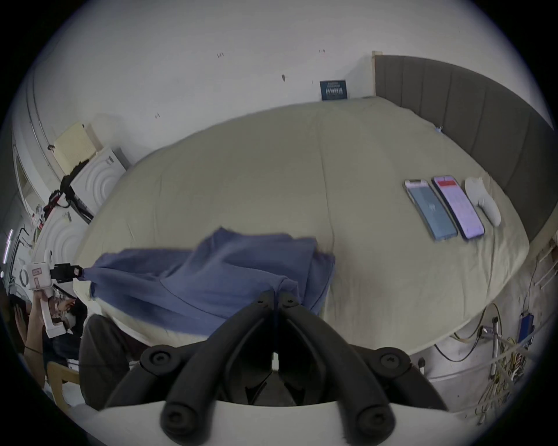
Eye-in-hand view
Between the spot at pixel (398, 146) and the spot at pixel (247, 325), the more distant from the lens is the spot at pixel (398, 146).
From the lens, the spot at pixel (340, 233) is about 9.7 in away.
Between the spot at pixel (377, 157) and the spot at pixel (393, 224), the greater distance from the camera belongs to the spot at pixel (377, 157).
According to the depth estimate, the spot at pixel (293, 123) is 22.4 in from the camera.
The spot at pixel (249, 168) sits 16.4 in from the camera.
